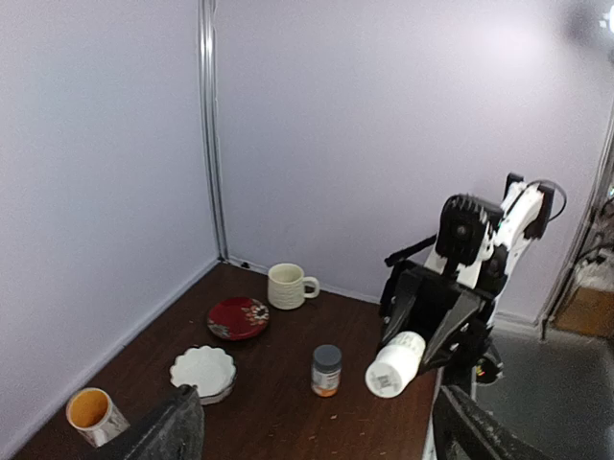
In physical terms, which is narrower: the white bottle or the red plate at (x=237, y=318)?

the white bottle

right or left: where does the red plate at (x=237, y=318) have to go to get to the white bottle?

right

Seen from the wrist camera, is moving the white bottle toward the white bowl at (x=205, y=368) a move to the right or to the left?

left

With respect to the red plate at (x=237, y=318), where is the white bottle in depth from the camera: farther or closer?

closer

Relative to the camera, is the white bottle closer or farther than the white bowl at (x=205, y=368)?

closer

